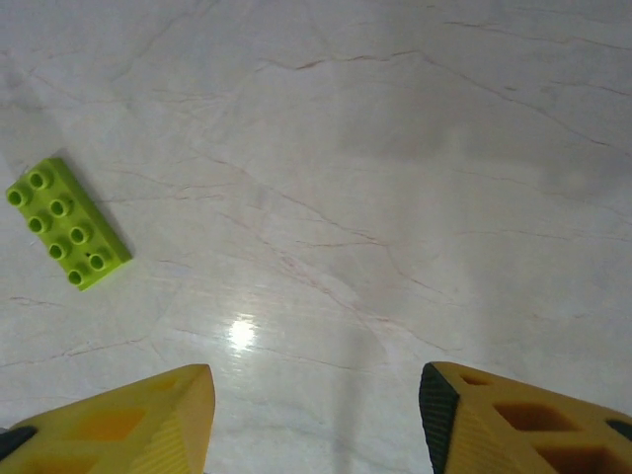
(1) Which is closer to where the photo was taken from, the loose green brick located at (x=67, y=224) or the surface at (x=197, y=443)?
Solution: surface at (x=197, y=443)
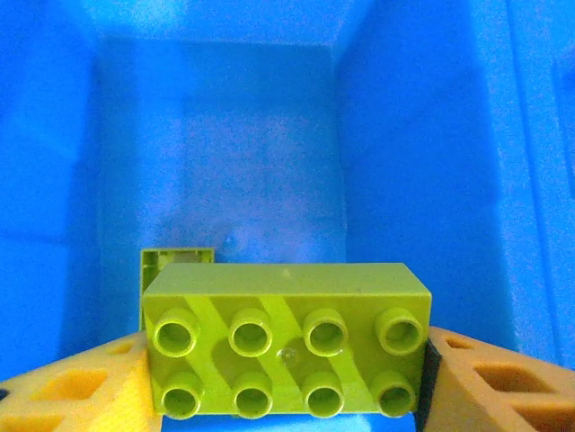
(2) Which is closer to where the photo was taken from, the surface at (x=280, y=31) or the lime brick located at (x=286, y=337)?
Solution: lime brick located at (x=286, y=337)
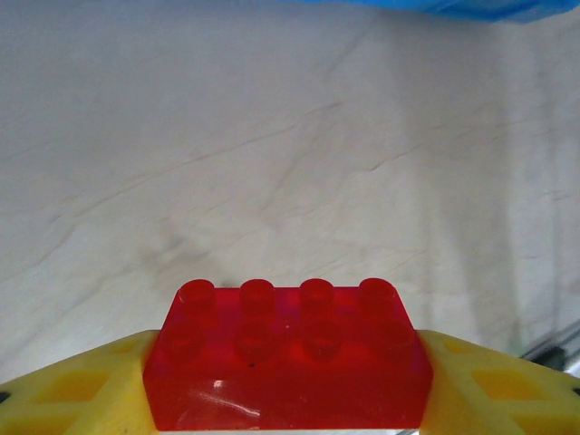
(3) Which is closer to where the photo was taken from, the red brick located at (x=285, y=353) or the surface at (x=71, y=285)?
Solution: red brick located at (x=285, y=353)
